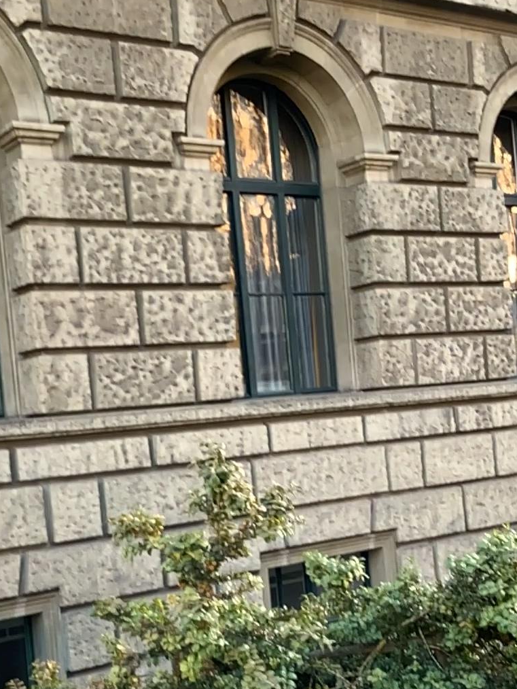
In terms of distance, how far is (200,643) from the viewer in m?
2.59

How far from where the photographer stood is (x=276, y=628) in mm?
2714

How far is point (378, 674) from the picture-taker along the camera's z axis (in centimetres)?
302

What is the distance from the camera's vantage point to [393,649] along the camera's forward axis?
3287 millimetres
